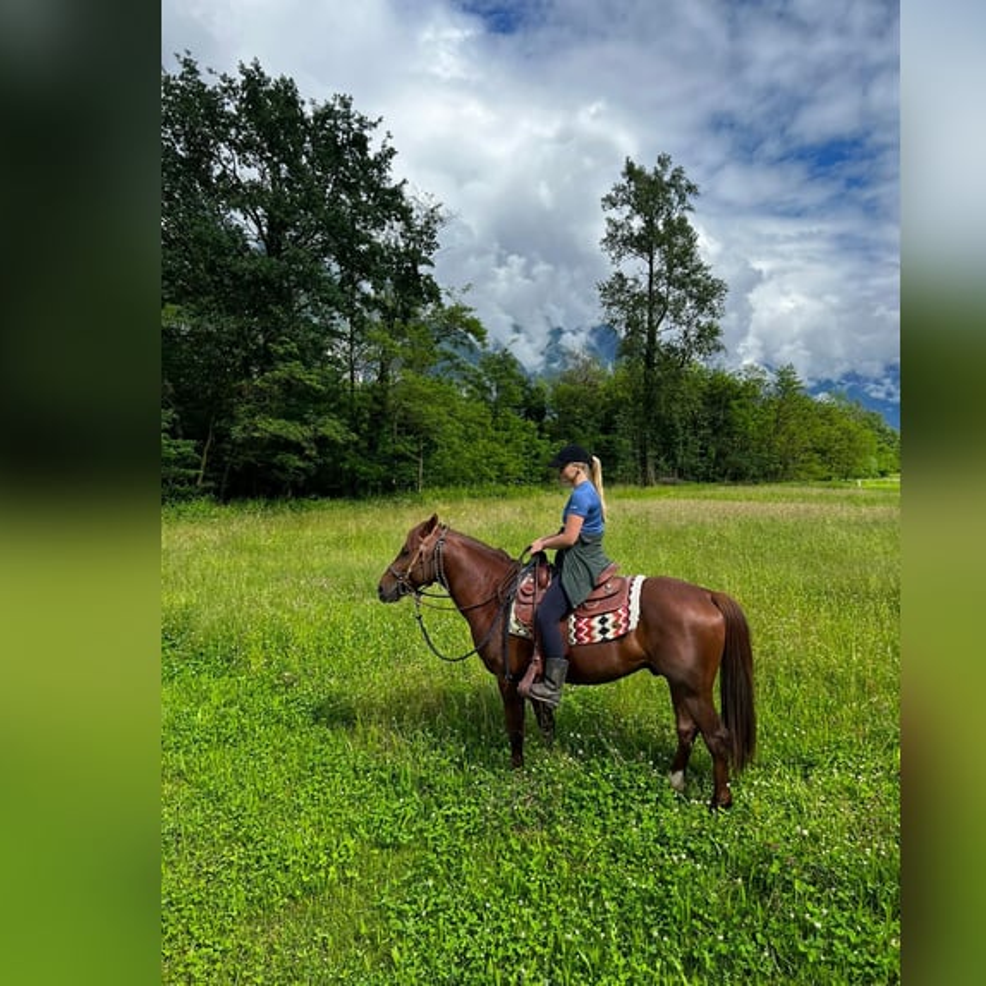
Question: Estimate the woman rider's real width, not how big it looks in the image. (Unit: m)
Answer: 0.46 meters

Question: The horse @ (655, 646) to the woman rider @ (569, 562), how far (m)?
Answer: 0.69 meters

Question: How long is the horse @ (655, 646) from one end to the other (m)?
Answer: 2.29 meters

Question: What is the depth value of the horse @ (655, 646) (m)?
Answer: 3.78 meters

